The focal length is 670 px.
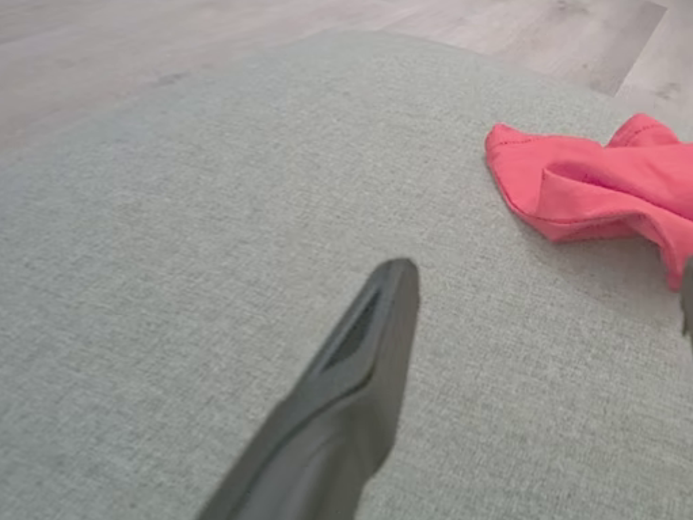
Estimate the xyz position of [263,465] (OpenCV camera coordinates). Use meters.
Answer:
(-0.008, 0.021, 0.075)

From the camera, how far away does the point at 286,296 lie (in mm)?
259

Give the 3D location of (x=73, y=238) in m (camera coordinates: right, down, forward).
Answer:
(-0.099, -0.009, 0.289)

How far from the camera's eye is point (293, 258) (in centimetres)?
27.4

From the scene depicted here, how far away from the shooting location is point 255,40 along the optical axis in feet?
4.525

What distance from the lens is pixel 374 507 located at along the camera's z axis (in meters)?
0.198

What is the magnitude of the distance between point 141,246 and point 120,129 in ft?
0.359

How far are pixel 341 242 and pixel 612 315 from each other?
114mm

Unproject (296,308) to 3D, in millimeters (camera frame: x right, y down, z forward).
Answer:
(-16, 17, 253)

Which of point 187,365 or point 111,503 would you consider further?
point 187,365

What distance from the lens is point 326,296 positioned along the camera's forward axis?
0.258m

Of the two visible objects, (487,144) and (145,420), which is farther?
(487,144)

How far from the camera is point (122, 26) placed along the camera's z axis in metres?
1.363

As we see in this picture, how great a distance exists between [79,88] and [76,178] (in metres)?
0.917

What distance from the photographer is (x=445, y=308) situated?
25.2 centimetres

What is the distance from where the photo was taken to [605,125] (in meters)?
0.393

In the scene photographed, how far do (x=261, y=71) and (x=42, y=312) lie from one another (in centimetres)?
22.7

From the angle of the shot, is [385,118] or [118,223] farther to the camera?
[385,118]

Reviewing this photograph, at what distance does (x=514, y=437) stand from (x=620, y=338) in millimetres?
63

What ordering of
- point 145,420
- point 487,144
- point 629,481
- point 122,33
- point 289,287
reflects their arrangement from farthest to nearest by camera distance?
point 122,33 → point 487,144 → point 289,287 → point 145,420 → point 629,481

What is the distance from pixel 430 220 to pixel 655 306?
0.104 m

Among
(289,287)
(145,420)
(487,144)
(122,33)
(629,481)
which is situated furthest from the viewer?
(122,33)

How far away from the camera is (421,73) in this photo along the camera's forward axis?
44.1cm
